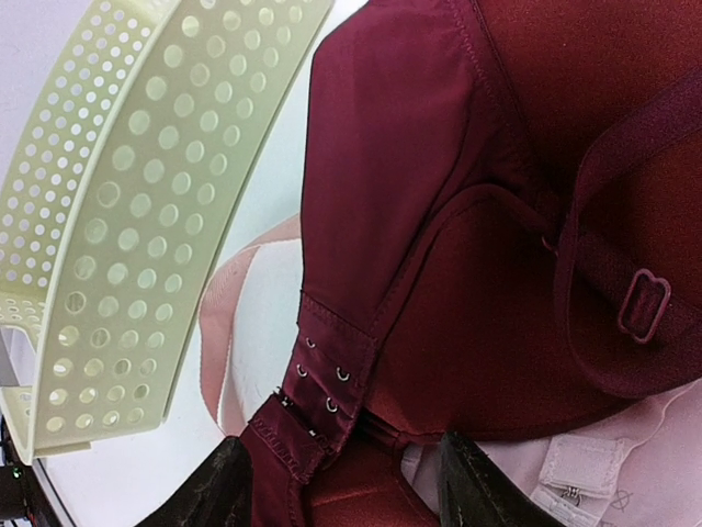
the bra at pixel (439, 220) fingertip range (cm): 6.7
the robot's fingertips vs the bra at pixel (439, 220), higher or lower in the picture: lower
